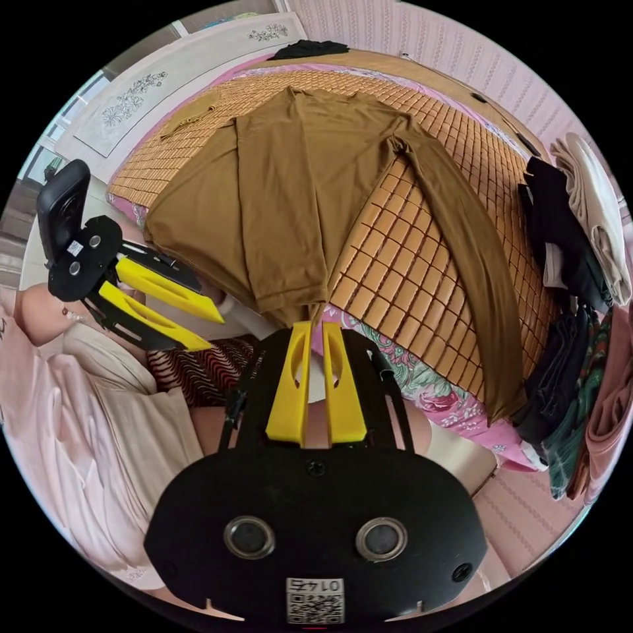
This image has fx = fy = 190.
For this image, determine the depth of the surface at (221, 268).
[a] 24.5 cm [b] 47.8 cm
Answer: a
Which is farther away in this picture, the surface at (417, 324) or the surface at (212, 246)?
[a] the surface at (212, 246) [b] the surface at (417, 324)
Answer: a
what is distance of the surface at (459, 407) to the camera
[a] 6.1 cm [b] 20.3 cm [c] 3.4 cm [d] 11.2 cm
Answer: b
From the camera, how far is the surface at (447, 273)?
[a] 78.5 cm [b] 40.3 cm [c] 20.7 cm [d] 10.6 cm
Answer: c
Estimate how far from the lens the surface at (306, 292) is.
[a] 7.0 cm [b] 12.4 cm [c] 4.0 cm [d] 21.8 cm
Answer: d
